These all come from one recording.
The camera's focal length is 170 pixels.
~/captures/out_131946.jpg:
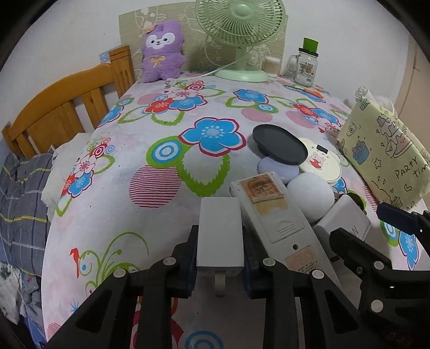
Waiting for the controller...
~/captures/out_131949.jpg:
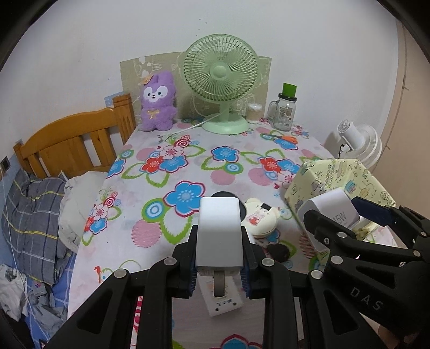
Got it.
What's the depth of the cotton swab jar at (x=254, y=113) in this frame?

0.582 m

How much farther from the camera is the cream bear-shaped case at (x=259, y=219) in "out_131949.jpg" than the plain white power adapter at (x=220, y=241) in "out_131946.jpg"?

0.188 m

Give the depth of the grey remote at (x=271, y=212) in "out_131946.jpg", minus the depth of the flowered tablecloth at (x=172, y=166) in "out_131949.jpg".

-0.272 m

